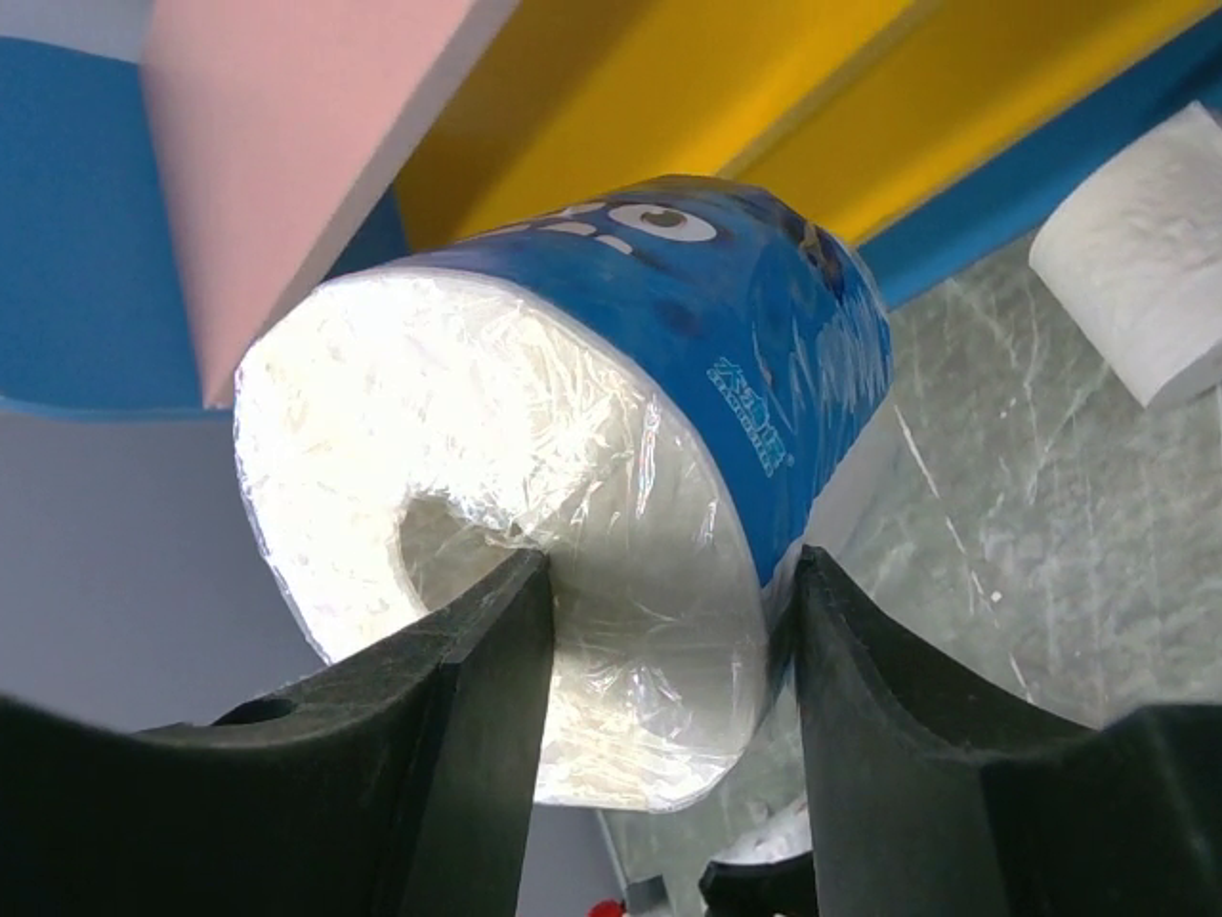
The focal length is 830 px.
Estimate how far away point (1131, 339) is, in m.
0.395
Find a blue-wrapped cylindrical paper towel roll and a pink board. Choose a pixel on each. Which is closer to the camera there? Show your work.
Blue-wrapped cylindrical paper towel roll: at (587, 386), depth ≈ 12.1 cm
Pink board: at (300, 86), depth ≈ 29.4 cm
Compare the depths: 12.1 < 29.4
Closer: blue-wrapped cylindrical paper towel roll
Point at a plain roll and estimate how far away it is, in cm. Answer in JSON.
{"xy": [1188, 258], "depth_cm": 36.8}
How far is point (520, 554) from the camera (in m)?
0.133
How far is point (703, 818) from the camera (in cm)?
76.7
